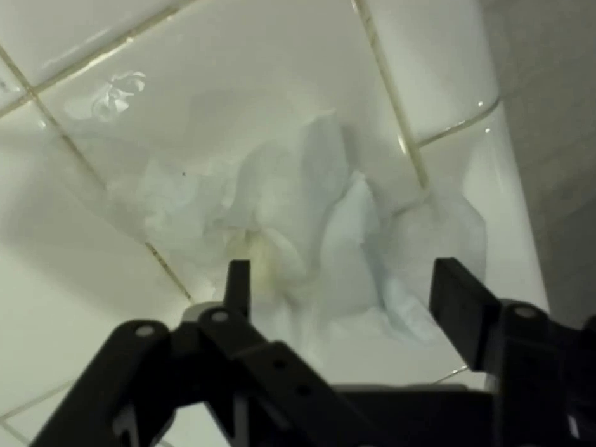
1. How far away from the viewer does the spot at (446, 354) sit? Use inches.
9.8 inches.
2. depth from camera for the spot at (480, 320)
Use inches.
5.3 inches.
3. Verify: the spot at (97, 125) has smaller depth from the camera than the spot at (577, 150). Answer yes or no.
Yes.
4. what depth is the spot at (175, 92) at
Use inches.
6.3 inches.
